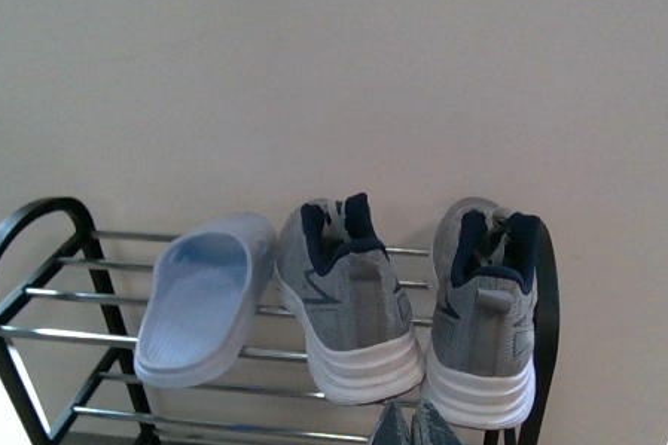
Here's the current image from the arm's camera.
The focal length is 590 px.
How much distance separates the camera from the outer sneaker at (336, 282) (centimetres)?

37.5 centimetres.

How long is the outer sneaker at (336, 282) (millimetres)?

156 millimetres.

